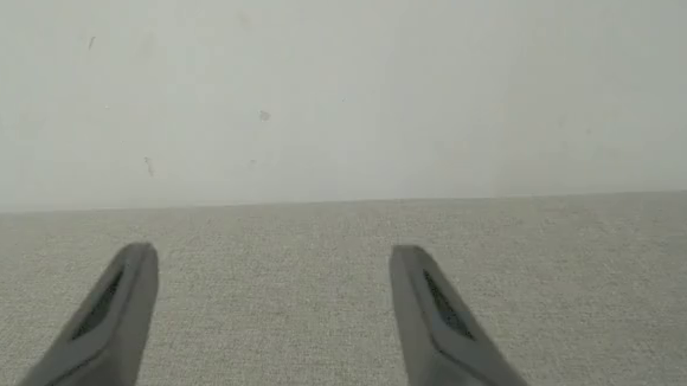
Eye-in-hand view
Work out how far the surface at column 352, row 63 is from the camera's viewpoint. 54.1 centimeters.
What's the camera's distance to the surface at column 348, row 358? 28.2 centimeters.
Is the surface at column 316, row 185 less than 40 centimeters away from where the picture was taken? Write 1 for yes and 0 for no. 0
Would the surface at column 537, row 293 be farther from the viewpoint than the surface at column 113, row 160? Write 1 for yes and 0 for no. 0
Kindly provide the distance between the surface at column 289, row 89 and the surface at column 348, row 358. 32.7 centimeters.
